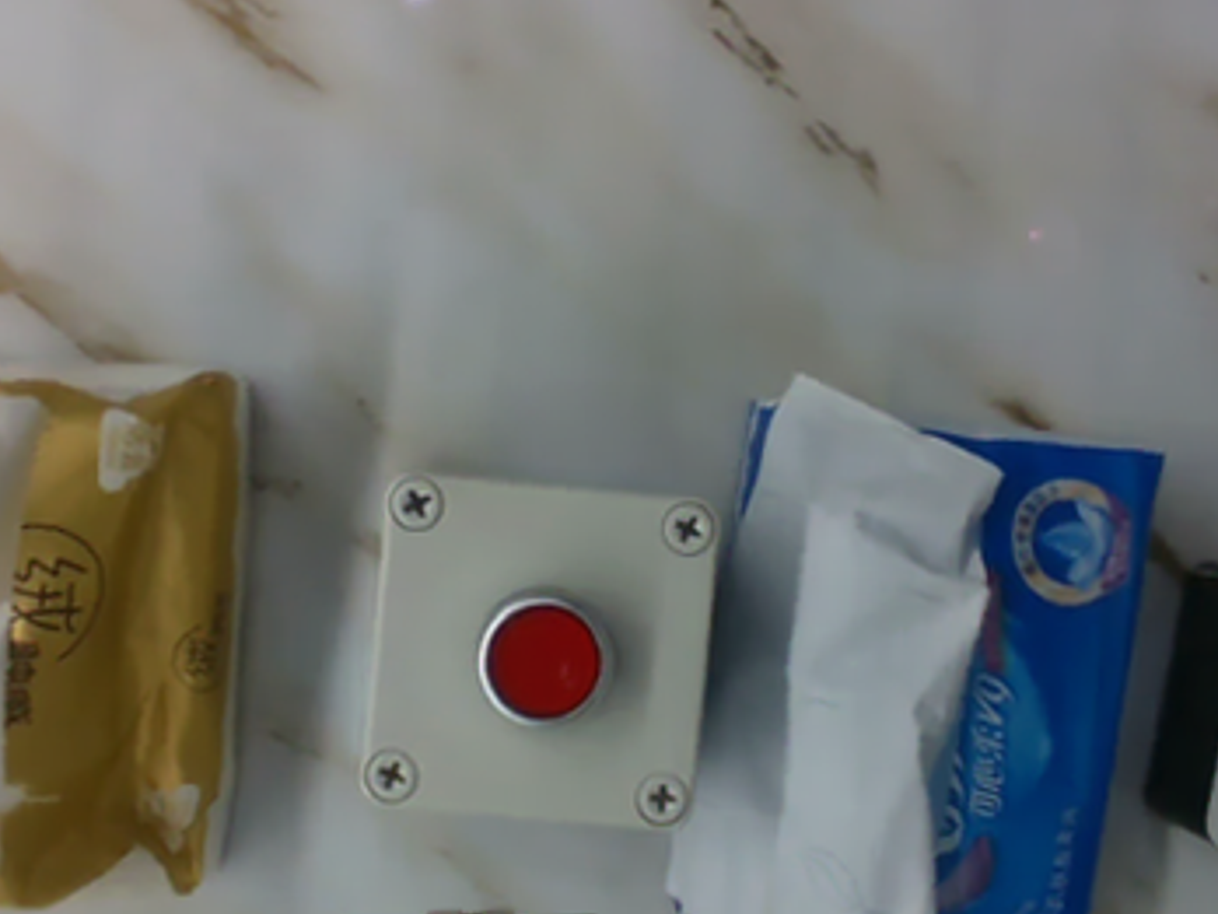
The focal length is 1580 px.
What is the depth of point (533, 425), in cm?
42.6
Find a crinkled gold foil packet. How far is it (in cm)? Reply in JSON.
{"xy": [127, 551], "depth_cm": 36.7}
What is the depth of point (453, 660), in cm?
34.3
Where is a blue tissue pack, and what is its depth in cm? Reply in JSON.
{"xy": [1023, 779], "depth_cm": 38.1}
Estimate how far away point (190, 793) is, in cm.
39.4
